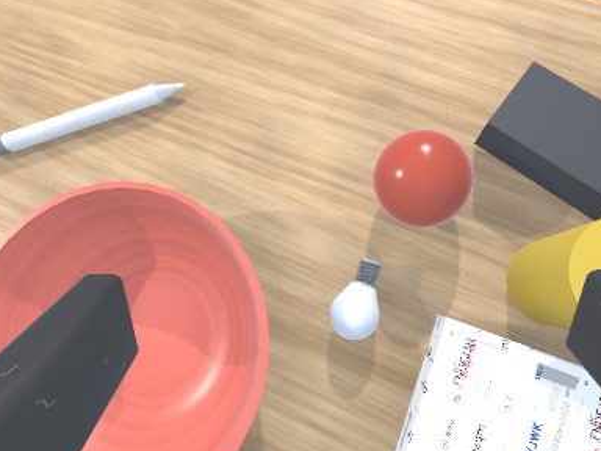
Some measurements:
In the wrist camera, up or down from the end effector centerline, how far is the ball @ [423, 179] (mm)? Answer in a sentence. Answer: The up/down offset of the ball @ [423, 179] from the tool axis, in the gripper's frame, is 8 mm up.
In the wrist camera, up or down from the end effector centerline, how far is the bowl @ [177, 339] (mm)? Answer in a sentence. Answer: The up/down offset of the bowl @ [177, 339] from the tool axis, in the gripper's frame, is 79 mm down.
In the wrist camera, up or down from the end effector centerline, how far is the surface at [357, 381] (mm)? Answer in a sentence. Answer: The up/down offset of the surface at [357, 381] from the tool axis, in the gripper's frame, is 91 mm down.
In the wrist camera, up or down from the end effector centerline, how far is the pen @ [80, 119] (mm)? Answer in a sentence. Answer: The up/down offset of the pen @ [80, 119] from the tool axis, in the gripper's frame, is 19 mm up.
Where is the pen @ [80, 119] left-right relative to the gripper fingers, and how far (mm)? Answer in a sentence. Answer: The horizontal offset in the image from the tool tip to the pen @ [80, 119] is 144 mm to the left.
